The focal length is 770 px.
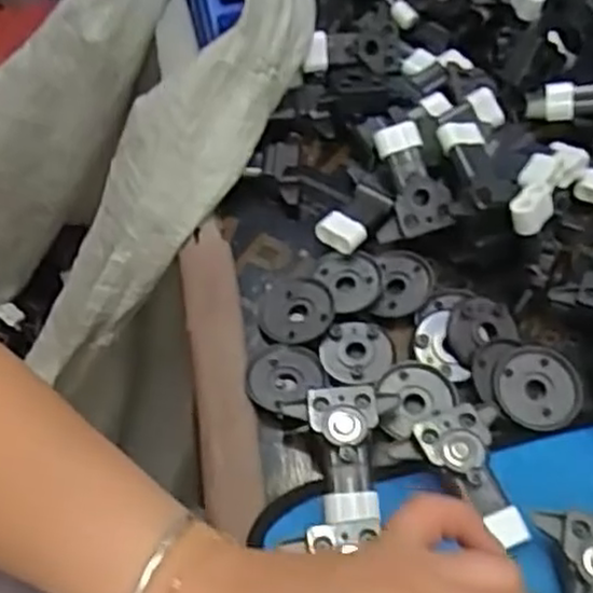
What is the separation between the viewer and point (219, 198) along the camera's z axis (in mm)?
466

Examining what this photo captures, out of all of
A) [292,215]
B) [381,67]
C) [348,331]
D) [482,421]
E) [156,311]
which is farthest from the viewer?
[156,311]

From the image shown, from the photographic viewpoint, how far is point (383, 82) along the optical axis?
0.501 meters

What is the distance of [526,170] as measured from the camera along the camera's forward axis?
431 millimetres

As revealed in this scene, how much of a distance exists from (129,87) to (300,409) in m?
0.359

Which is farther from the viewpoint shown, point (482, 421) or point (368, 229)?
point (368, 229)

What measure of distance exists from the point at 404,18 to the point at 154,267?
0.816ft

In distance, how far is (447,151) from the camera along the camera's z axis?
441mm

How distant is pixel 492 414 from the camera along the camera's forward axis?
14.70 inches

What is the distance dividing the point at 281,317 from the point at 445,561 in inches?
7.61

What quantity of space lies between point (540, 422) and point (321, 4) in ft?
1.146

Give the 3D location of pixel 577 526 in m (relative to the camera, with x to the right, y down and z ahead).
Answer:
(0.122, 0.100, 0.334)

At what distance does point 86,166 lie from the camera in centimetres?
68.8

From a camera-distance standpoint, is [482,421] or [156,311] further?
[156,311]

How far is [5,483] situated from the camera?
0.928ft

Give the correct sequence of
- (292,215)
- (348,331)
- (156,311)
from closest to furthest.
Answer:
(348,331), (292,215), (156,311)

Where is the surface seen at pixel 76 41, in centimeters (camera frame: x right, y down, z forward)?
(-17.4, -20.2, 60.7)

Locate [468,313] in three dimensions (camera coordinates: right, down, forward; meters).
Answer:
(0.090, 0.009, 0.402)

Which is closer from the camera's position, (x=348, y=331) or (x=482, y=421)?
(x=482, y=421)

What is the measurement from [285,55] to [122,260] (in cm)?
16.4

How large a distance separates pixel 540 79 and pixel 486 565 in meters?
0.339

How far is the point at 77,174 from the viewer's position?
69.4cm

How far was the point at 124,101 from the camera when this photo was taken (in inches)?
24.94
